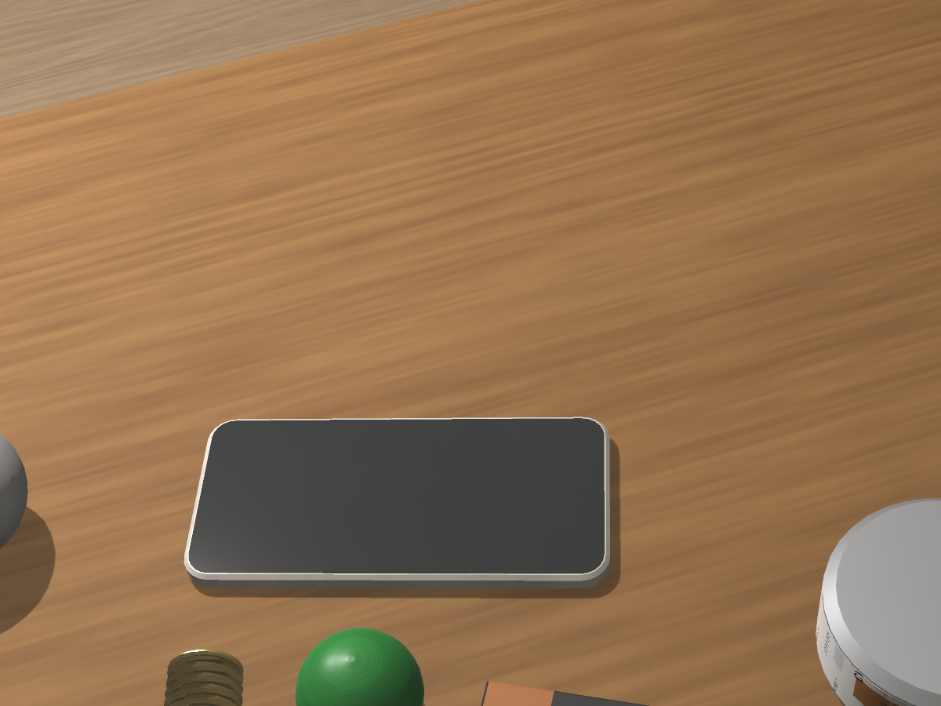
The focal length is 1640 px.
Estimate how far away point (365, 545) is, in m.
0.602
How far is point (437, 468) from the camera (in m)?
0.624
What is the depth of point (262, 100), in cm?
79.3
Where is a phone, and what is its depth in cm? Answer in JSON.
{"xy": [403, 504], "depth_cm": 61.4}
